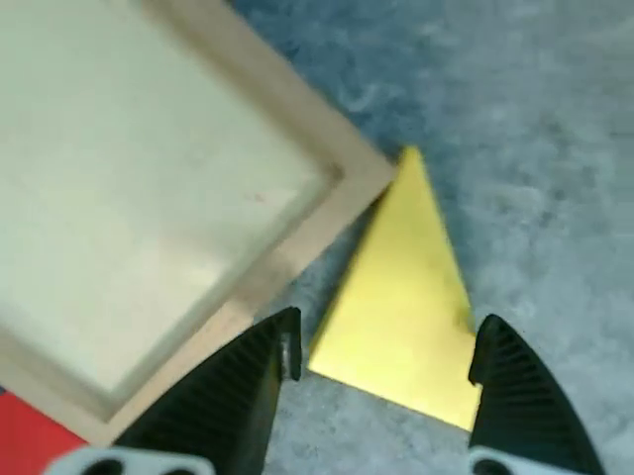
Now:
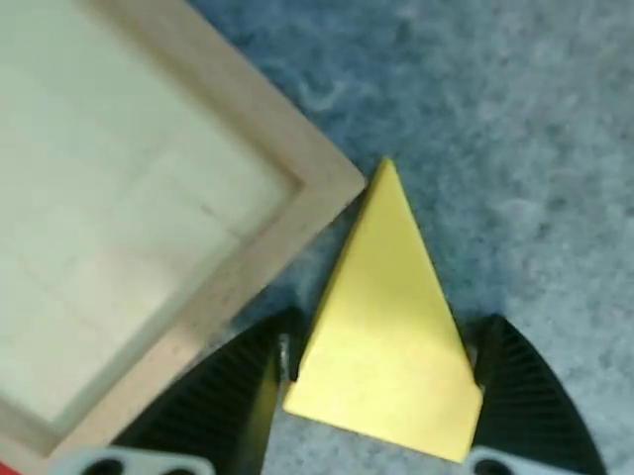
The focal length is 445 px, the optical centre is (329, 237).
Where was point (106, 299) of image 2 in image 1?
[166, 277]
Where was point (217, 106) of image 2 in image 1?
[269, 108]
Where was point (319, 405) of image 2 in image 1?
[350, 372]
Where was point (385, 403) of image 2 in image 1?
[409, 370]
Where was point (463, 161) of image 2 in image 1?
[478, 154]
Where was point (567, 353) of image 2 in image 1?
[570, 326]
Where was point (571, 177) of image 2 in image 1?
[571, 168]
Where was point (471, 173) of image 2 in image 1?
[484, 165]
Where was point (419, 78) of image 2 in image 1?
[440, 83]
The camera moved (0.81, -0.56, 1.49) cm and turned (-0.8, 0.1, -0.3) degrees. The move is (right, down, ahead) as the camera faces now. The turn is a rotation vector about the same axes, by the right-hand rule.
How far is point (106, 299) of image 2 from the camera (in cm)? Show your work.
Same point in image 1: (166, 277)
Lens distortion: small
Without the rotation = (166, 277) rotated by (0.8, -0.1, 0.3) degrees = (165, 270)
Shift in x = 165 - 106 = 59 px
Pixels from centre = 165 - 329 = -164 px
Depth = (focal length * move right - pixels from centre * move ahead) / shift = (445 * 0.81 - (-164) * 1.49) / 59 = (360.45 - (-244.36)) / 59 = 604.81 / 59 = 10.3 cm
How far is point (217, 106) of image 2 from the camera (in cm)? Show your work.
Same point in image 1: (269, 108)
Lens distortion: small
Without the rotation = (269, 108) rotated by (0.8, -0.1, 0.3) degrees = (269, 101)
Shift in x = 269 - 217 = 52 px
Pixels from centre = 269 - 329 = -60 px
Depth = (focal length * move right - pixels from centre * move ahead) / shift = (445 * 0.81 - (-60) * 1.49) / 52 = (360.45 - (-89.4)) / 52 = 449.85 / 52 = 8.7 cm
